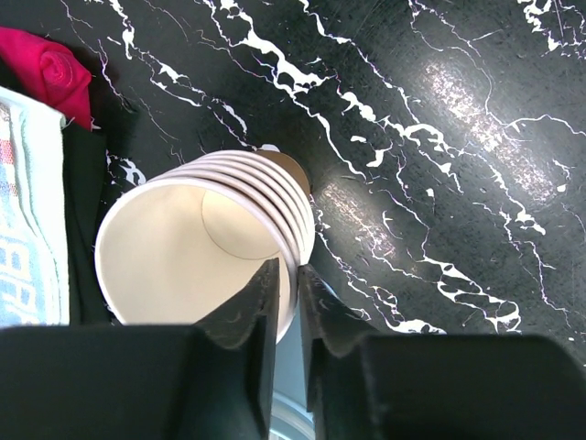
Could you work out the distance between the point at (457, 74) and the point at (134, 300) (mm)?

Approximately 243 millimeters.

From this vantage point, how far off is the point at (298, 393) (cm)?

19.3 centimeters from the camera.

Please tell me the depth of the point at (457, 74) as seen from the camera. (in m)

Estimated at 0.241 meters.

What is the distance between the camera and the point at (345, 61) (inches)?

The point at (345, 61) sits about 9.8 inches away.

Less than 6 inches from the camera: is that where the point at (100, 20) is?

Nope.

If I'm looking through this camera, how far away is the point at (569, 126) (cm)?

Close to 24.1 centimeters.

